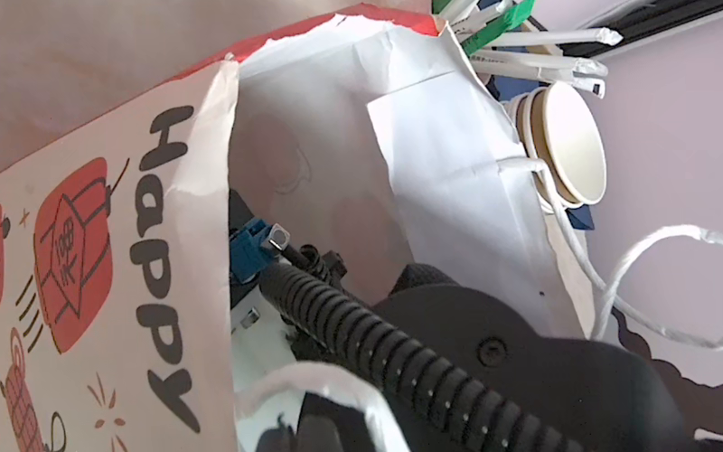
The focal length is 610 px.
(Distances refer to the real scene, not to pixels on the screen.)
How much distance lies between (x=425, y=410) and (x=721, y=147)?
3.011ft

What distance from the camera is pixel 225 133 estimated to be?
0.144m

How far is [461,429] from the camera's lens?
121 millimetres

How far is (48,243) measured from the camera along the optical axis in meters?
0.190

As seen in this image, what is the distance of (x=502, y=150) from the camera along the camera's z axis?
0.254m

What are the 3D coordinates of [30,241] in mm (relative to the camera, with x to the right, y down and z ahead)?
(-115, 5, 202)

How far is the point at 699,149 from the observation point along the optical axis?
91.4 centimetres

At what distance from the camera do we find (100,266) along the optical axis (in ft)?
0.543

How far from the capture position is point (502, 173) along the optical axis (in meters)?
0.256

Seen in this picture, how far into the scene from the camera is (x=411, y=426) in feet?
0.425

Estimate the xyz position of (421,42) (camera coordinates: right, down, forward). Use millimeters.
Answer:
(22, -66, 227)

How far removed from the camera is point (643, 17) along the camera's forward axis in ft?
3.237

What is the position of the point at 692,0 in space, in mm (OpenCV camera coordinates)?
(492, -323, 941)
